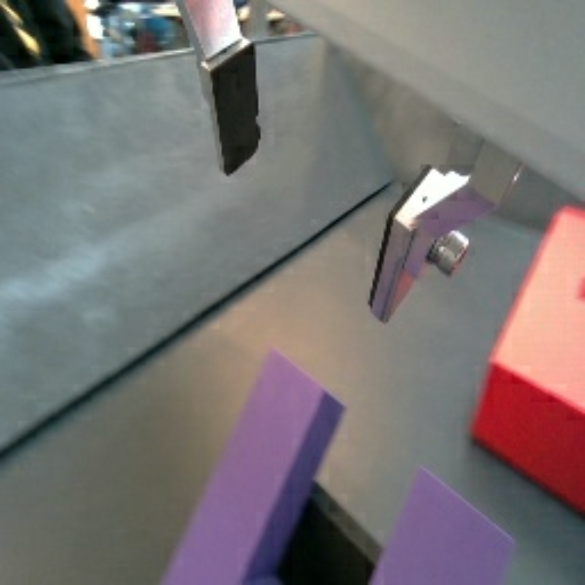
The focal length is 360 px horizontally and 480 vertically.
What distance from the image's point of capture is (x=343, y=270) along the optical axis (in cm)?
38.3

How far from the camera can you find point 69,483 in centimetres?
22.0

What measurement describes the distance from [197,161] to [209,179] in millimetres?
18

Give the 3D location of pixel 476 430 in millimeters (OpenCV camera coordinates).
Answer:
(127, 69, 236)

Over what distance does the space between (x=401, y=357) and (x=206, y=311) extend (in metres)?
0.175

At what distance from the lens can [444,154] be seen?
48.5 centimetres

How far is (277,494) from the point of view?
13.7 centimetres

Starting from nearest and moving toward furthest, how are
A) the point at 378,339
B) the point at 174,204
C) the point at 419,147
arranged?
the point at 378,339 → the point at 174,204 → the point at 419,147

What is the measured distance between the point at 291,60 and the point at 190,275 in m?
0.299

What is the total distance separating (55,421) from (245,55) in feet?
0.759

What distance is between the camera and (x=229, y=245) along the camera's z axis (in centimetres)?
35.9

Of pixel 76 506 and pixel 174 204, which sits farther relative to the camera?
pixel 174 204

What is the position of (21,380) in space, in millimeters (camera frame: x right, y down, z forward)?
(-182, 46, 243)

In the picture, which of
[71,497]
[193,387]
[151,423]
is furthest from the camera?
[193,387]

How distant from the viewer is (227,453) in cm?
15.2

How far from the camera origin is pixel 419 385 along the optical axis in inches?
10.80

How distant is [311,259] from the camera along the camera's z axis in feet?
1.309

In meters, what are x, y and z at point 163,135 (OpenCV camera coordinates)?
(-0.122, -0.117, 0.354)

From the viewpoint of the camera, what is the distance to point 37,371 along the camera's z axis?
249mm

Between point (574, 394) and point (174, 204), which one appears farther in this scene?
point (174, 204)

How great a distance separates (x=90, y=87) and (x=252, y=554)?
13.23 inches

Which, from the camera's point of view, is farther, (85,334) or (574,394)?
(85,334)

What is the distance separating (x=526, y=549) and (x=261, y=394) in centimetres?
16.6
